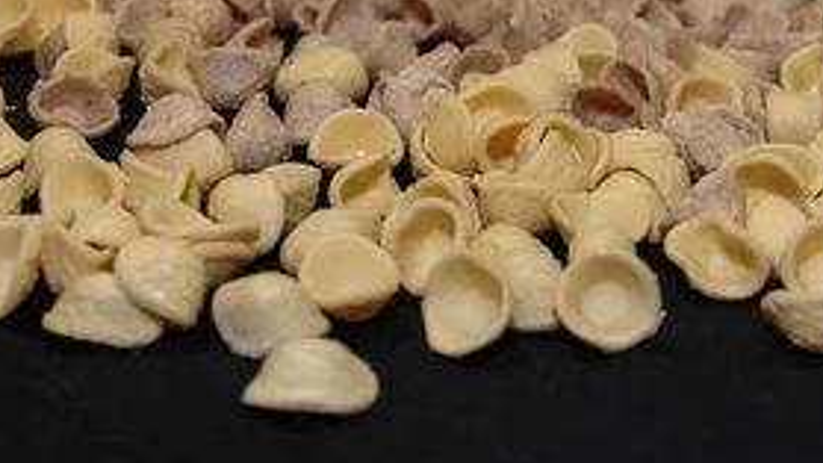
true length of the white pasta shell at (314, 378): 0.8 inches
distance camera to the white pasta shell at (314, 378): 22.0 inches
